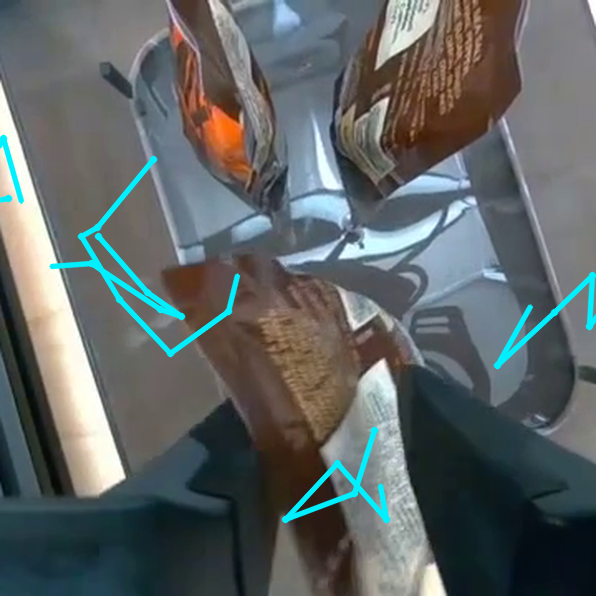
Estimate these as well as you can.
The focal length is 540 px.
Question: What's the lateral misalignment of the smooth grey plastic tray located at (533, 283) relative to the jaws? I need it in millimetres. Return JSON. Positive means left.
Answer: {"left_mm": -75}

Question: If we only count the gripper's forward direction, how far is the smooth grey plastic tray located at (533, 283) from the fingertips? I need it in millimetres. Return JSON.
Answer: {"result_mm": 81}

